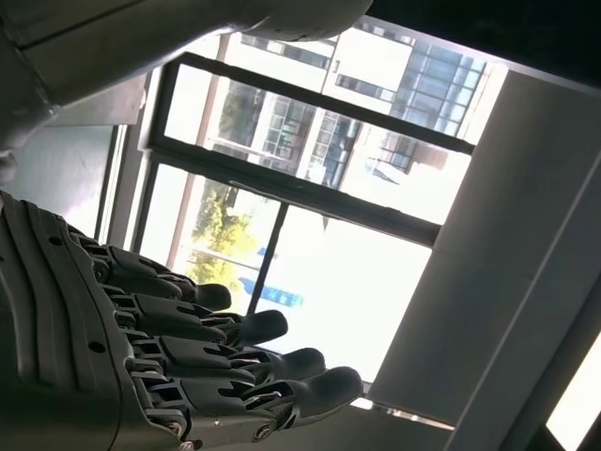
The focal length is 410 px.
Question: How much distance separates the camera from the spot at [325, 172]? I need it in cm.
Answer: ~299.4 cm

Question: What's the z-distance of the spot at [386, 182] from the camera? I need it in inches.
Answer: ~117.1 in

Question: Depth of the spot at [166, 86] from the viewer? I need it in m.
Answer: ~2.768 m

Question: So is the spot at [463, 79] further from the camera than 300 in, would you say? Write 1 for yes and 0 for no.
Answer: 0

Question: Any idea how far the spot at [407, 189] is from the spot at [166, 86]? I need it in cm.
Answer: ~184.8 cm

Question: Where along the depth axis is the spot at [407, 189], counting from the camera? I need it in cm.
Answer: ~297.1 cm

